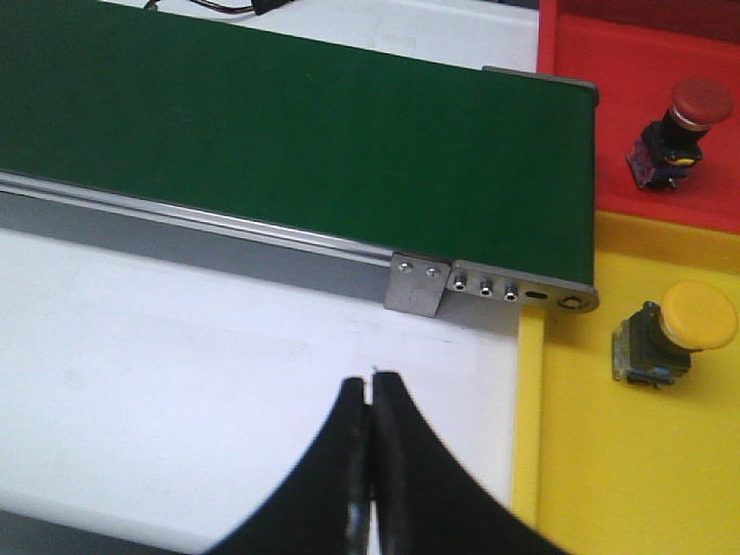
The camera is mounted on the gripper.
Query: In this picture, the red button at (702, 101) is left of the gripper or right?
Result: Right.
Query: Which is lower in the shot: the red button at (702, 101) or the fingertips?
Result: The fingertips.
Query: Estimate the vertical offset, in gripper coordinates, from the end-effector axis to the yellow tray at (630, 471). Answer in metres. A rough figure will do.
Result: 0.15 metres down.
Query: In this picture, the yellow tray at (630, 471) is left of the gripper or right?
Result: Right.
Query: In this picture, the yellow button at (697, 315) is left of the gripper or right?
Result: Right.
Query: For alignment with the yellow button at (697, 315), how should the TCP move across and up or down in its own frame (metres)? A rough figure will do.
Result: 0.17 metres right; 0.06 metres down.
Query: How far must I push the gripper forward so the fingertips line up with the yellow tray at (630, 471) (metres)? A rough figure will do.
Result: 0.17 metres.
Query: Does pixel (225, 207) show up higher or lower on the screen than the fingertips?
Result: Higher.
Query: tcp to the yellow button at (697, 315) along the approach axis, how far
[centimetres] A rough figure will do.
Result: 17 centimetres.
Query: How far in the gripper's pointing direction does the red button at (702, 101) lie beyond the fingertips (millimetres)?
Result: 284 millimetres.
